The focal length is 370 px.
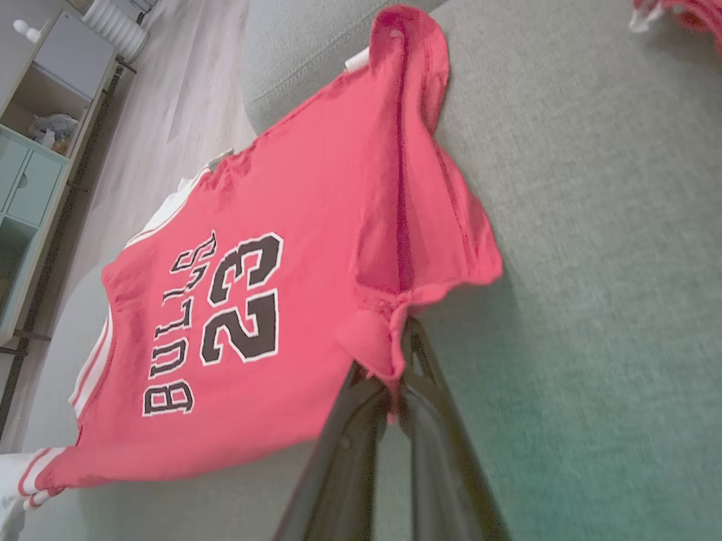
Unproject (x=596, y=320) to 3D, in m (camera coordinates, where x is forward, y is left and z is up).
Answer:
(0.134, -0.091, -0.019)

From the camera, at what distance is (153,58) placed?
2495mm

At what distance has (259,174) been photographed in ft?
1.086

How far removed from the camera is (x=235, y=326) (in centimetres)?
25.6

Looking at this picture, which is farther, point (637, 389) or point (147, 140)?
point (147, 140)

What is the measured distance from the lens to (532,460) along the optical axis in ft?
0.429

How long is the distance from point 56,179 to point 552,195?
8.174 feet

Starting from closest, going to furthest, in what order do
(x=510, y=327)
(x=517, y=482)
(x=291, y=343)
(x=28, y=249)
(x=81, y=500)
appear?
(x=517, y=482), (x=510, y=327), (x=291, y=343), (x=81, y=500), (x=28, y=249)

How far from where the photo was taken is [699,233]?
12.5 cm

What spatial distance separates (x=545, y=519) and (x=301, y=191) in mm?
239

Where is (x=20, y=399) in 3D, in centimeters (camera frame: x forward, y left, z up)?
(169.6, 154.3, -58.5)

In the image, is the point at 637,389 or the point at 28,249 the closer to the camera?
the point at 637,389

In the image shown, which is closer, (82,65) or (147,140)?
(147,140)

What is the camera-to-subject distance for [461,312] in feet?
0.550

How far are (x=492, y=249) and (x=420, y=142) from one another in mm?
77

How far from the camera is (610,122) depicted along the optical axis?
0.161m

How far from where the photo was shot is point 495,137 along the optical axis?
194 millimetres

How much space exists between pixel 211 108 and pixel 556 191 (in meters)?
1.655

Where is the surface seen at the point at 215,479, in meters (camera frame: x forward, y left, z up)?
(0.228, 0.091, -0.132)

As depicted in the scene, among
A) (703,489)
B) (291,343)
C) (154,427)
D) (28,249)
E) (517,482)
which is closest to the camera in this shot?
(703,489)

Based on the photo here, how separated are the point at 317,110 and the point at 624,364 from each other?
288mm

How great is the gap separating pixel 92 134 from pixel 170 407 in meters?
3.068

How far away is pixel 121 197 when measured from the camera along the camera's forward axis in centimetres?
183.9
